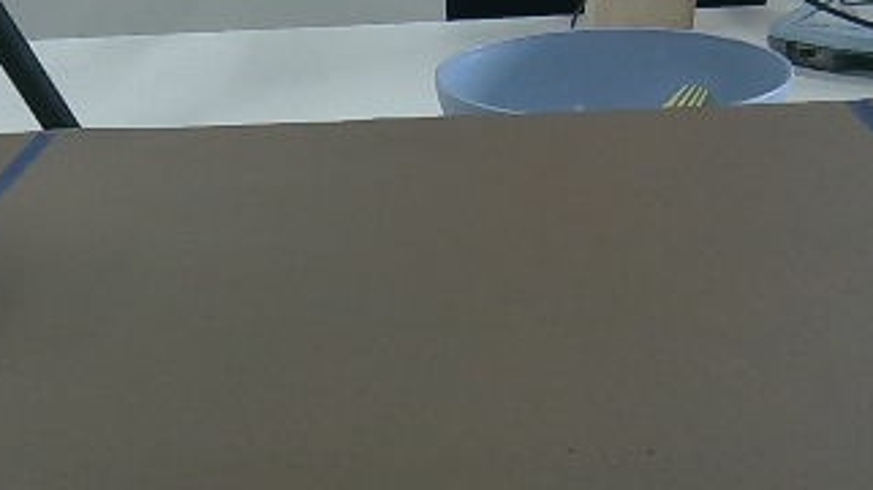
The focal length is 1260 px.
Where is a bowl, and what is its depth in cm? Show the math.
Position in the image: (553, 72)
Opposite edges: (435, 76), (786, 61)
Apparent size = sqrt((786 - 435)^2 + (76 - 61)^2) = 351 px
Real size ≈ 19.8 cm
Distance = focal length * real size / apparent size = 1260 * 19.8 / 351 = 71.1 cm
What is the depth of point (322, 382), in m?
0.39
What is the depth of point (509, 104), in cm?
77.0
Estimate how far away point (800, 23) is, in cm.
106.6
